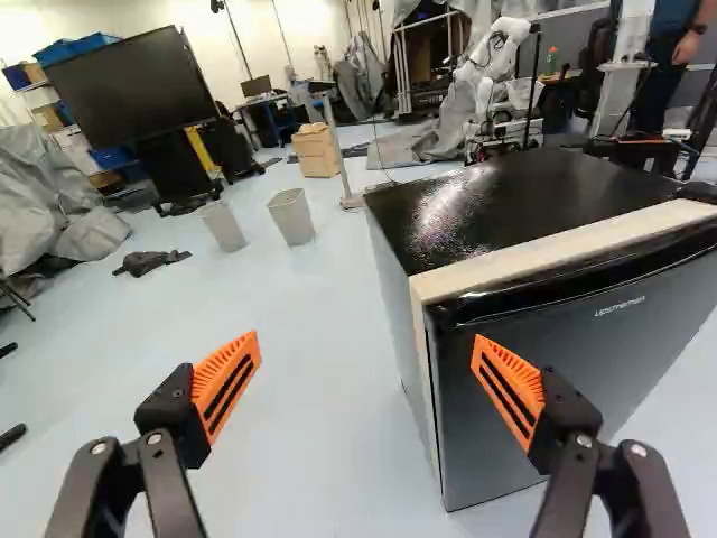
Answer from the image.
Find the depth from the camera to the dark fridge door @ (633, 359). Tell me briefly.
Close to 0.43 metres.
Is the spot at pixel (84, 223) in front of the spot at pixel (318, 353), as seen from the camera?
No
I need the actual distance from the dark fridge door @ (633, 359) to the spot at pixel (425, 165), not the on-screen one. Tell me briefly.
About 3.25 metres.
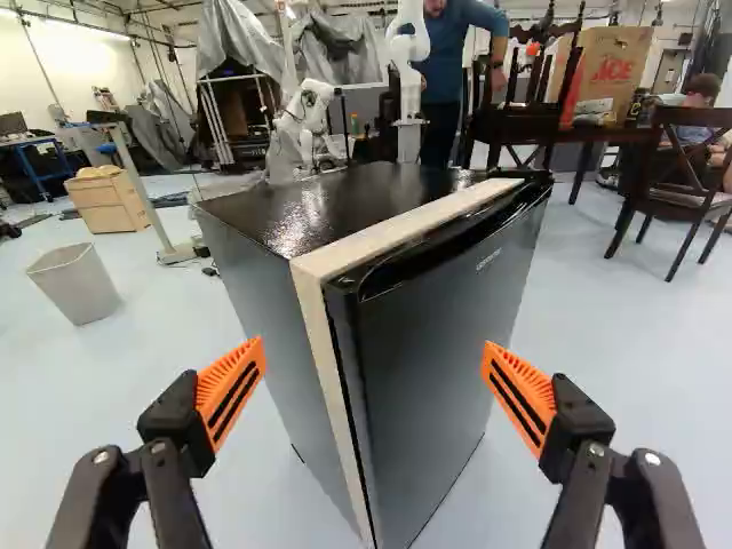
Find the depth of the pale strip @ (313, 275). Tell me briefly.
Close to 0.24 metres.
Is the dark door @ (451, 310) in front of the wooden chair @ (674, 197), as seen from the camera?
Yes
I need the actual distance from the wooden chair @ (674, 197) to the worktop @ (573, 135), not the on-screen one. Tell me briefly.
About 0.74 metres.
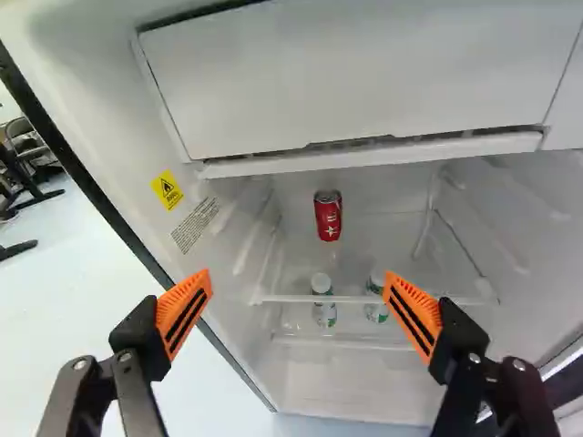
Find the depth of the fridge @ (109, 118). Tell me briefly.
Close to 0.16 metres.
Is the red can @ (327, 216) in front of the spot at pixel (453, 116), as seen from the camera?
No
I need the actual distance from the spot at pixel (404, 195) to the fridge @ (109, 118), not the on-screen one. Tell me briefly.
About 0.53 metres.
